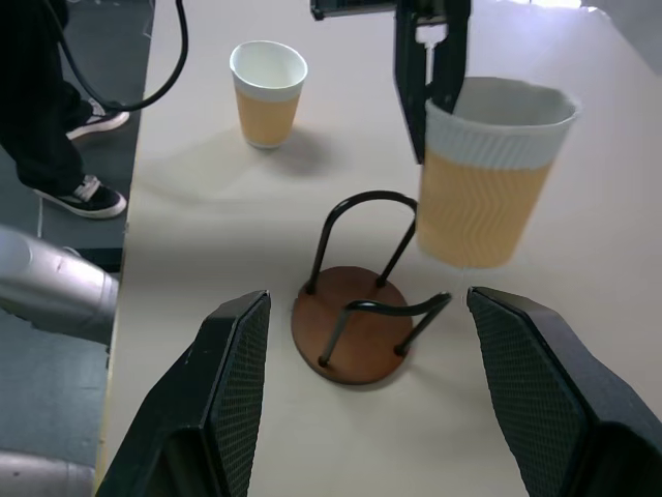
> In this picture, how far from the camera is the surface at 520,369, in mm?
76
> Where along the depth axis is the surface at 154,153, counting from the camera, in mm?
409
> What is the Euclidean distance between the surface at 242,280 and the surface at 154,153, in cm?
16.9
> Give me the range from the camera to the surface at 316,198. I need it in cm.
41.6
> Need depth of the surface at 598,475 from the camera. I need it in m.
0.061
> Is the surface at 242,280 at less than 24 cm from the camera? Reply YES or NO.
NO
